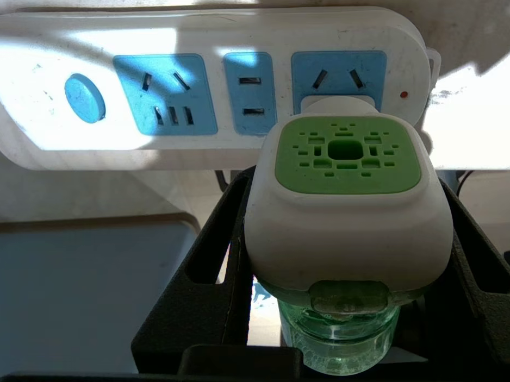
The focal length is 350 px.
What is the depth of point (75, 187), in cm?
121.4
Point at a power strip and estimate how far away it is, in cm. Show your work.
Pixel: (169, 79)
Edge pixels: (205, 10), (208, 148)
Size in pixels = sqrt((208 - 205)^2 + (148 - 10)^2) = 138 px
Actual size ≈ 5.1 cm
Depth = focal length * actual size / size in pixels = 350 * 5.1 / 138 = 12.9 cm
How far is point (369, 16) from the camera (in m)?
0.122
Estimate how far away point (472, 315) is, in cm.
7.4
